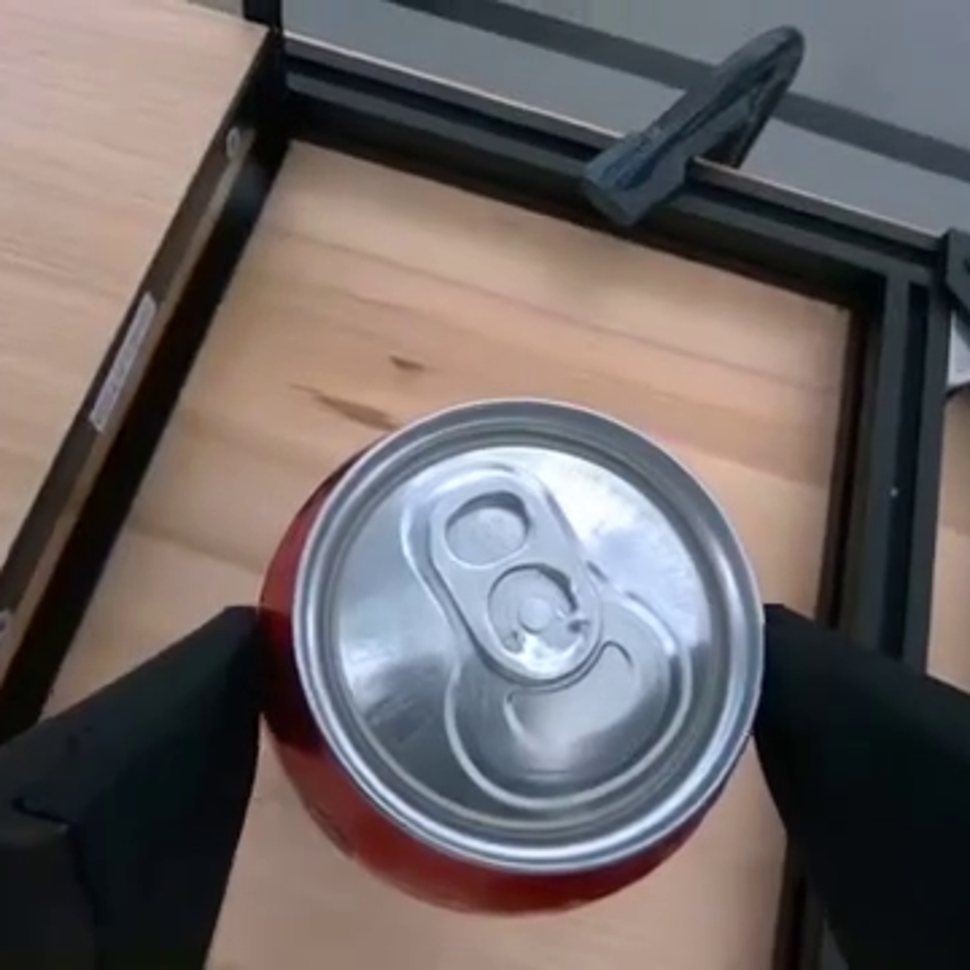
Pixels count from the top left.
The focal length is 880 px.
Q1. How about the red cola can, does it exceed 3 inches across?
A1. No

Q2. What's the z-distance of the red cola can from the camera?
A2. About 3.8 inches

